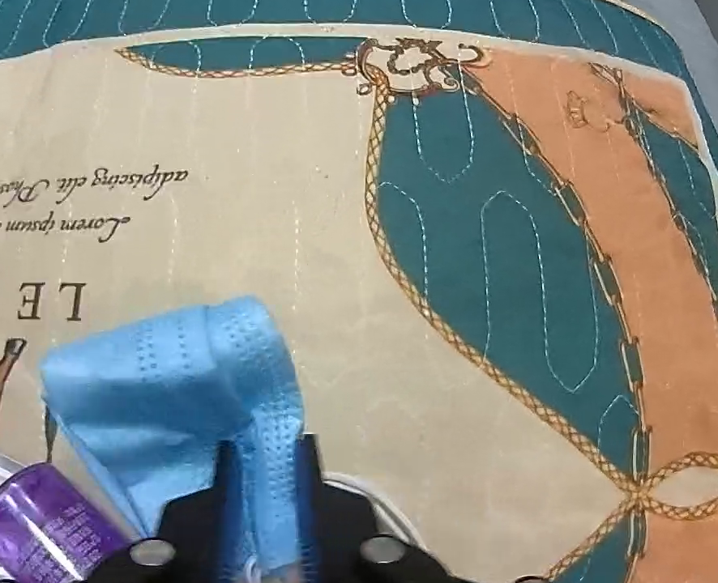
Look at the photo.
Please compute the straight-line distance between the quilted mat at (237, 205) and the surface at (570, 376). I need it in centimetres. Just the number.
11.5
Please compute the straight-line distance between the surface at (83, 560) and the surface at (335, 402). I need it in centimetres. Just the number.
7.9
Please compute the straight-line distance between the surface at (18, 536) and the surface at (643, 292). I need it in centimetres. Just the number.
19.7
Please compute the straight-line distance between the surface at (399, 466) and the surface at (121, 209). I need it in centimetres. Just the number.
11.6
